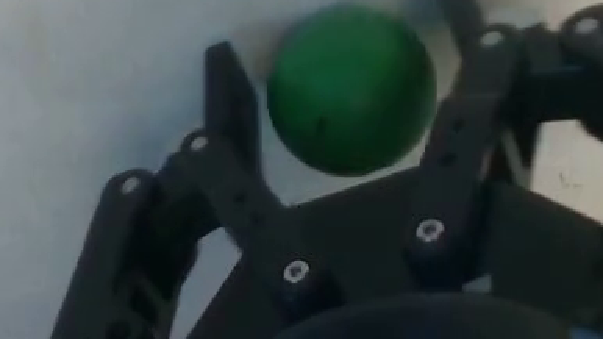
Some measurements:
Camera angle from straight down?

approximately 40 deg

